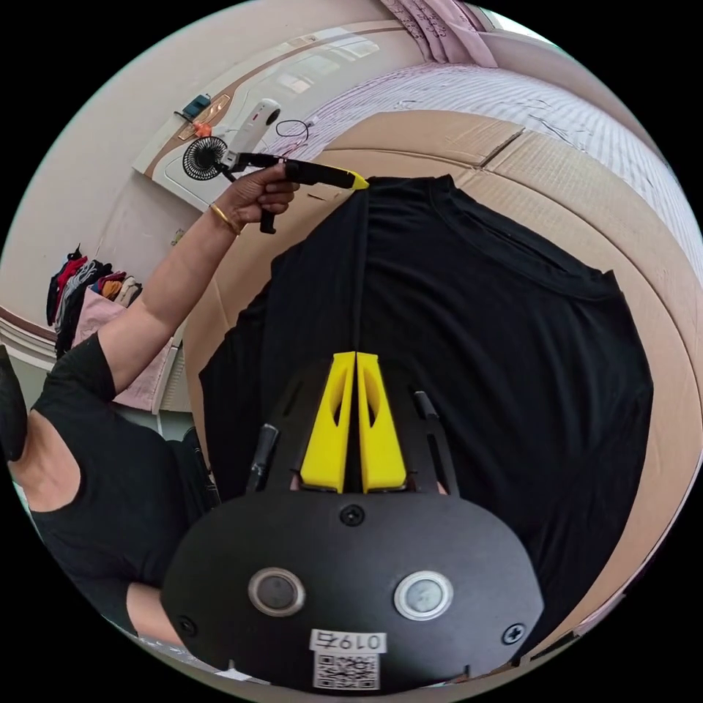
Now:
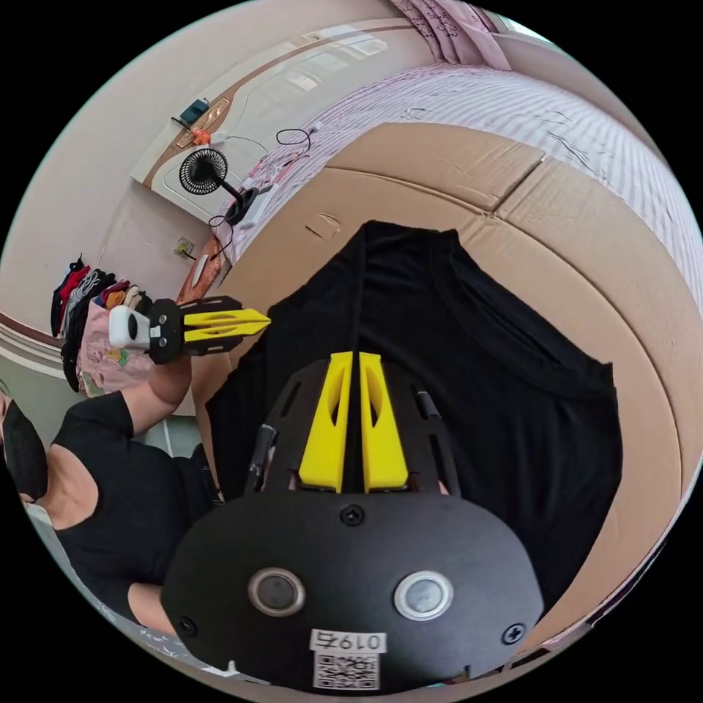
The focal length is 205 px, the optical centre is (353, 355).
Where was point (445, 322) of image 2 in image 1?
[451, 241]
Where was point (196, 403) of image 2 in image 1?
[189, 374]
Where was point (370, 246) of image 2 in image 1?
[373, 192]
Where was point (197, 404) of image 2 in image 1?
[189, 376]
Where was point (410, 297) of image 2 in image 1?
[415, 227]
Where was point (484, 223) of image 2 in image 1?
[474, 174]
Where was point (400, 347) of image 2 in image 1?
[410, 266]
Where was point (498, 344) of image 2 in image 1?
[504, 254]
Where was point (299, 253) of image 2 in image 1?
[301, 215]
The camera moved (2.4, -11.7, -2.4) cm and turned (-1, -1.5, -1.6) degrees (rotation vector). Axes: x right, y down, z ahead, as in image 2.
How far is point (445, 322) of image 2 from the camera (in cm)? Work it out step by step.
In image 1: (451, 241)
Lens distortion: too large to triangulate
Depth by eye ~ 26.3 cm
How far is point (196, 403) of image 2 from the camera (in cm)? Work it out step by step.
In image 1: (189, 374)
Lens distortion: too large to triangulate
Depth by eye ~ 61.2 cm
